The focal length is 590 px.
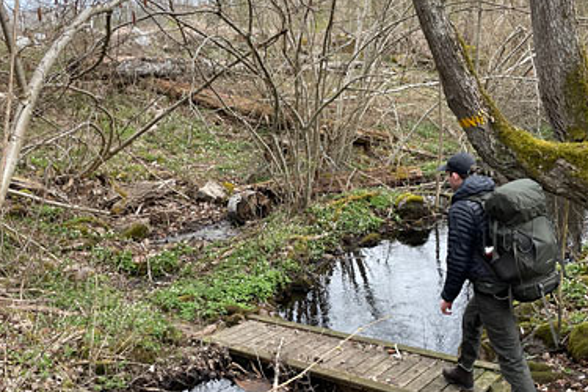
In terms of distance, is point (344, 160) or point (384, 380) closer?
point (384, 380)

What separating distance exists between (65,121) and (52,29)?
3.40 metres

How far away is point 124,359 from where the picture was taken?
6224 mm

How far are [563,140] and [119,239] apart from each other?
23.2 feet

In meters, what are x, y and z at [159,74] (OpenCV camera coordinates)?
(-3.75, -3.37, 16.47)

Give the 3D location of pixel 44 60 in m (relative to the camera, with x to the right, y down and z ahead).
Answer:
(-1.01, -0.55, 2.40)

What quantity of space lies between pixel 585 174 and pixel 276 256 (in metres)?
5.20

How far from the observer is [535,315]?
7.29 m

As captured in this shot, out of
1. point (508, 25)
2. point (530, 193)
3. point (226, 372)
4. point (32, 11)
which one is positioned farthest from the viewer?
point (508, 25)

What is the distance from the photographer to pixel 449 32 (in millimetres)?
6183

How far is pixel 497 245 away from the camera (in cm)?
446

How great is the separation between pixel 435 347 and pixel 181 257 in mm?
4451

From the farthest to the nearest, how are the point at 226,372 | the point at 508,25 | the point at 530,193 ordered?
the point at 508,25
the point at 226,372
the point at 530,193

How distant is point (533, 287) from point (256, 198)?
8124 millimetres

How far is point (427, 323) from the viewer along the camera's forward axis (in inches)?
307

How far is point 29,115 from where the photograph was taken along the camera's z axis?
2305 millimetres

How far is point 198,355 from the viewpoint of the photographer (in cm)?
662

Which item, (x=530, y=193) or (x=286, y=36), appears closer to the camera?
(x=530, y=193)

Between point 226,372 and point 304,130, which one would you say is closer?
point 226,372

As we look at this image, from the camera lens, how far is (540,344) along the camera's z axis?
661 centimetres

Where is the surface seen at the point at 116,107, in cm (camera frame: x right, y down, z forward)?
(-334, -167, 1118)

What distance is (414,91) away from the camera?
1581 centimetres

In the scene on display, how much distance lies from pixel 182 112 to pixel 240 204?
7.26m
